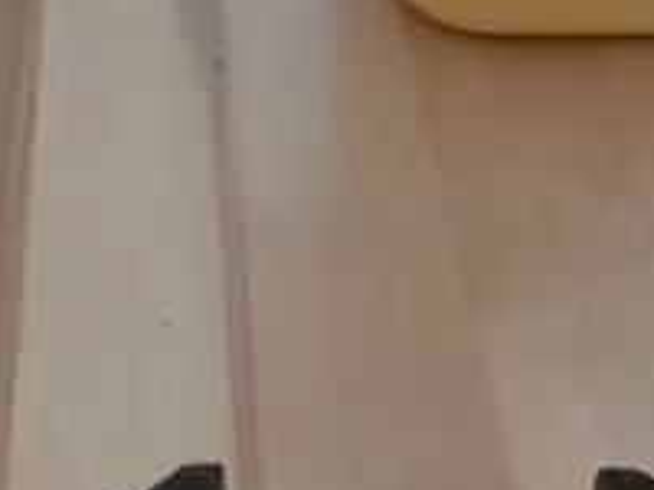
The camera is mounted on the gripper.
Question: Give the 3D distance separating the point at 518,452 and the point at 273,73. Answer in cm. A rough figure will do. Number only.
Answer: 12

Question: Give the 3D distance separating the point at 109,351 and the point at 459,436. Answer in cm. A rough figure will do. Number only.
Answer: 7

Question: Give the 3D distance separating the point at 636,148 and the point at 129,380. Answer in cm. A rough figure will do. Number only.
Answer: 13

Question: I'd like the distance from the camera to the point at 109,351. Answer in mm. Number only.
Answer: 209

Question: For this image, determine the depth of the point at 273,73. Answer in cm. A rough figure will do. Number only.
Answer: 27

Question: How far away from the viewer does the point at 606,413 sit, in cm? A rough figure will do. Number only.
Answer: 21

